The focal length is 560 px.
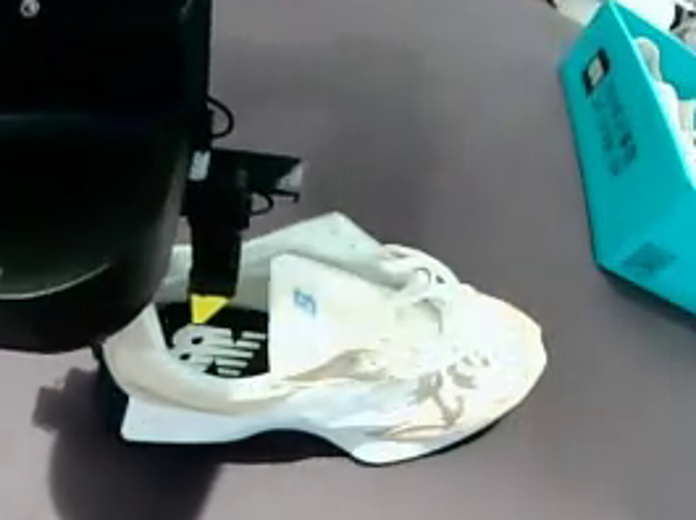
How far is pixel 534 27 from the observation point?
0.787m

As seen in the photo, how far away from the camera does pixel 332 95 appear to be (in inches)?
20.81

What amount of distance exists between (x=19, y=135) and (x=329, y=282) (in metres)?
0.192

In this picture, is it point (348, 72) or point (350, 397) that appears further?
point (348, 72)

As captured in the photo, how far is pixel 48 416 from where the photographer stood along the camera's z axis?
0.964 ft

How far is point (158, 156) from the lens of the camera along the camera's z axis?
125mm

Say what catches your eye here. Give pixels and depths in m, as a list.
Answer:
- shoe [369,347]: 0.271 m

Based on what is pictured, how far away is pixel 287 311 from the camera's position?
0.270 meters

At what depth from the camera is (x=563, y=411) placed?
0.407 meters

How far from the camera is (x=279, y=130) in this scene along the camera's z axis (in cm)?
48.1

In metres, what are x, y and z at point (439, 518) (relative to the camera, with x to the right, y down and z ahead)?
(0.064, 0.166, 0.331)

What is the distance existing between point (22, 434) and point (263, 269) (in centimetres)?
18.0

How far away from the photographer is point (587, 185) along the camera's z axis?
57.3 cm

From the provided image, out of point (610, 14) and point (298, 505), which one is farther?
point (610, 14)

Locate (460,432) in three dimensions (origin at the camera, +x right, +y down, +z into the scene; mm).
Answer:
(72, 104, 328)

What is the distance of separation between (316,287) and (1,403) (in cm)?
21.1

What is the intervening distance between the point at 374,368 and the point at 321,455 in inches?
3.93

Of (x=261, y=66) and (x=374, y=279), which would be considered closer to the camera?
(x=374, y=279)
